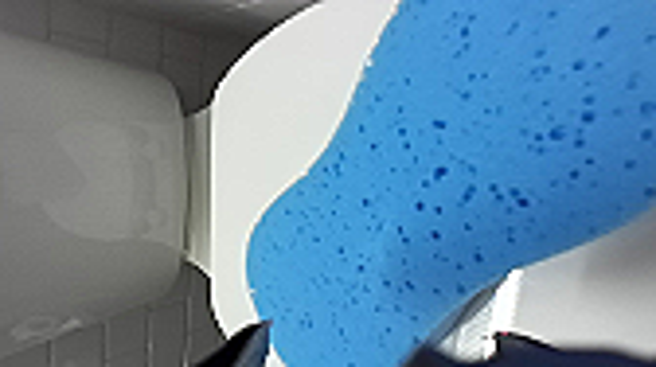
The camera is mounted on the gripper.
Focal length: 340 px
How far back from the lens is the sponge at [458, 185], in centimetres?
It's 12.4 cm away.
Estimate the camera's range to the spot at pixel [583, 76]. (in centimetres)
9.8 cm from the camera.
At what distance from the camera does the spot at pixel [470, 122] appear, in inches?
Estimated at 4.7 in.
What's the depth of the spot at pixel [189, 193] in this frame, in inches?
Its depth is about 18.7 in.
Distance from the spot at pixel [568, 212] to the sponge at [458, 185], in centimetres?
Close to 3.4 cm.
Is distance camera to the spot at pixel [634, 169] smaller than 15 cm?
Yes
